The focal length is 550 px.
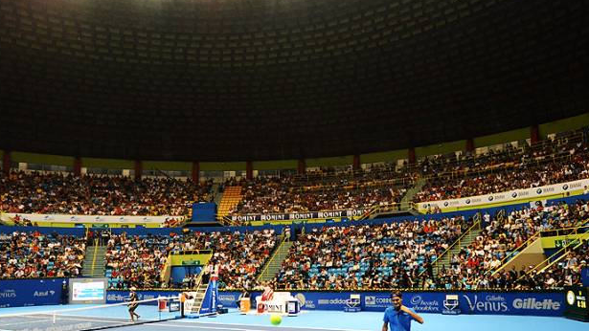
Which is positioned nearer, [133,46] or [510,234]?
[510,234]

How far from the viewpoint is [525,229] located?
35.0 metres

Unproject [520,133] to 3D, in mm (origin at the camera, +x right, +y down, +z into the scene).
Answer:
(19228, -2760, 48966)

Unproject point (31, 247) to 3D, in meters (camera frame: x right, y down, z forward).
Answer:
(-20.96, 6.53, 42.22)

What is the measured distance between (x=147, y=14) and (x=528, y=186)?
103ft

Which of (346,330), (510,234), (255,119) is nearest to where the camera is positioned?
(346,330)

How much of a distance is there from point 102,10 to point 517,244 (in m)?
33.5

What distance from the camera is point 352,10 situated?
41.5 metres

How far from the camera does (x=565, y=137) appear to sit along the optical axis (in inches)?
1789

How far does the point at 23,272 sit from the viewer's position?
39392 millimetres

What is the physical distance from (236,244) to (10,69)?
23401 millimetres

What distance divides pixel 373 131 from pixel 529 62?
15035 mm

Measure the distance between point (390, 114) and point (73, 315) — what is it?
31152 millimetres

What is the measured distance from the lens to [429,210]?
44816 mm

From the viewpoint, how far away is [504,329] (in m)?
22.9

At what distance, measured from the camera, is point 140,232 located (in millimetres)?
48956

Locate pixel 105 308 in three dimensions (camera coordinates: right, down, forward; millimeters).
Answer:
(-13471, 10230, 38347)

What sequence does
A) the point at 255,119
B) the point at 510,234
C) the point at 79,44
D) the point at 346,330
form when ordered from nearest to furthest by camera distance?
the point at 346,330, the point at 510,234, the point at 79,44, the point at 255,119

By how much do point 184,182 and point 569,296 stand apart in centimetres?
3942

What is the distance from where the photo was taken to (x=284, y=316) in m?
31.1

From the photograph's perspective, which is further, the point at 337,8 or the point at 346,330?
the point at 337,8

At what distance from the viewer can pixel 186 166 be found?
5854cm
